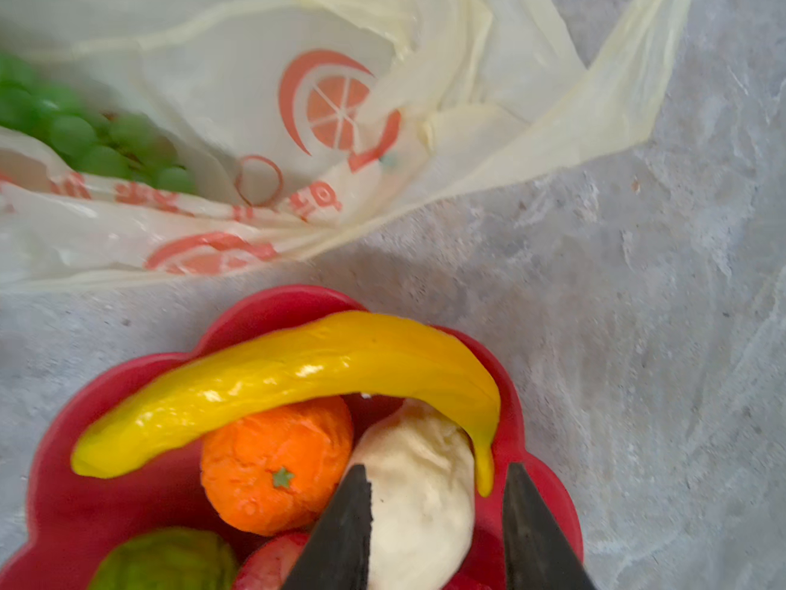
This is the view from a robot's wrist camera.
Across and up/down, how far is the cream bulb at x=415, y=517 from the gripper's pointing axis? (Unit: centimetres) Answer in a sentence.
The sideways and vertical offset from the gripper's axis to the cream bulb at x=415, y=517 is 1.1 cm to the left and 8.2 cm down.

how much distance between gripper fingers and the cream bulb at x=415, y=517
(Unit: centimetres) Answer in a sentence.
The separation between the fingertips and the cream bulb at x=415, y=517 measures 9.2 cm.

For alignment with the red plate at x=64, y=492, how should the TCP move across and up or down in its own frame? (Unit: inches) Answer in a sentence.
To center the red plate at x=64, y=492 on the tool axis, the gripper moves 6.2 in to the left and 2.9 in down.

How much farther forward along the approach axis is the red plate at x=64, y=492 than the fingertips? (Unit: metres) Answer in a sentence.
Counting only the direction the gripper points, the red plate at x=64, y=492 is ahead of the jaw tips by 0.045 m.

